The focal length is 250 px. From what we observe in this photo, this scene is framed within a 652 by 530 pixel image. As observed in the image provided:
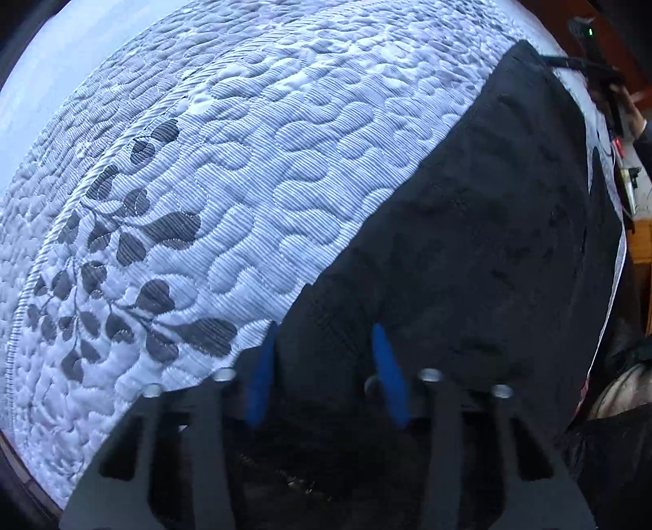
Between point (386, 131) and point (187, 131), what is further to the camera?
point (386, 131)

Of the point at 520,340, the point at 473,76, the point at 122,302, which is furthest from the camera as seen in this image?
the point at 473,76

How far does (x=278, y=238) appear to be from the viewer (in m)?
0.143

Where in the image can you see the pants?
(469, 253)

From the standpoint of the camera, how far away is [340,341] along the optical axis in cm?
12.7

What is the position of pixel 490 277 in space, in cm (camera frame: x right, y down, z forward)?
(11.2, 0.6, 14.6)

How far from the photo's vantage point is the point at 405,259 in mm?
138

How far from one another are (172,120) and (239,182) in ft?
0.270

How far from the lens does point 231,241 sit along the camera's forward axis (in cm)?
13.7

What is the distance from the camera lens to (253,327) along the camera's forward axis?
0.135m

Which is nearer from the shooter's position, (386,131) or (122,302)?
(122,302)

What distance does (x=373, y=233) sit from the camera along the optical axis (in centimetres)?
14.5

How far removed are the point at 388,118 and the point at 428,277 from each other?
0.125 meters

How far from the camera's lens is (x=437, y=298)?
135 millimetres

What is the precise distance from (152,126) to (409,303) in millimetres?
217

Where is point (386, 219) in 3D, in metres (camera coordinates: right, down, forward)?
(0.036, -0.030, 0.149)

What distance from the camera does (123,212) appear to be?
123 millimetres

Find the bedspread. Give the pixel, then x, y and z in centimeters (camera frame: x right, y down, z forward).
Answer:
(253, 171), at (-4.6, -6.0, 14.4)

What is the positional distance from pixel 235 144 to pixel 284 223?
65mm
